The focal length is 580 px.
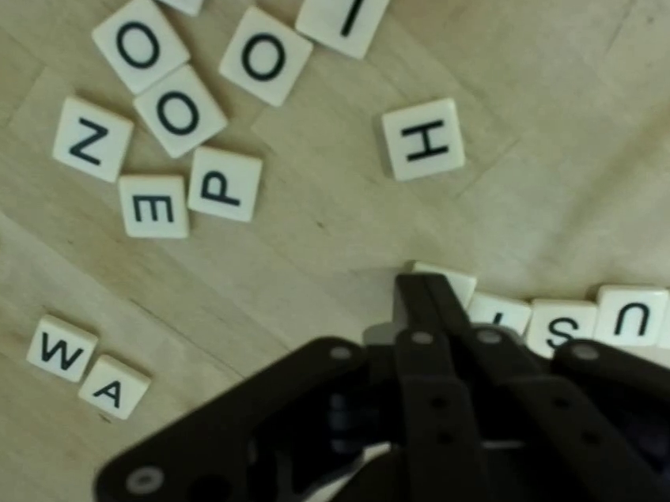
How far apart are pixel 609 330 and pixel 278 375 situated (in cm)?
11.3

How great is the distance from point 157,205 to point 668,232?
14.5 centimetres

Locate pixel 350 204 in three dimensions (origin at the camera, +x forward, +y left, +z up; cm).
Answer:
(16.7, -0.4, 1.3)

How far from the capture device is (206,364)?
0.630 ft

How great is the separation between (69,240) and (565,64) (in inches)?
5.84

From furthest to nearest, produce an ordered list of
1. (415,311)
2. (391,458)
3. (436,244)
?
(436,244)
(415,311)
(391,458)

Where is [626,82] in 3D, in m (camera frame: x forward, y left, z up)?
(0.151, -0.074, 0.043)

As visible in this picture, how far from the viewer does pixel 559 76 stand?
0.495 feet

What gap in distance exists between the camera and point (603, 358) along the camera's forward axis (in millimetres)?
119

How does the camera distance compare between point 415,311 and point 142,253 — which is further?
point 142,253

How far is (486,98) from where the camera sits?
154mm

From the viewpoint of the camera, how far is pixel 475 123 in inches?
6.16

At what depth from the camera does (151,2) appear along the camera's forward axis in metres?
0.143

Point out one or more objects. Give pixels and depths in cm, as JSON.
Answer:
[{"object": "tabletop", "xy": [633, 159], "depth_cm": 15.9}, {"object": "spelt word", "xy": [630, 317], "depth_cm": 17.4}]

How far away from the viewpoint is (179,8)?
0.143 m

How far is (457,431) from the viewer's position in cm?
9.0

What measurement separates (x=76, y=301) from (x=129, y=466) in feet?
0.365

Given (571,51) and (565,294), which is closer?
(571,51)
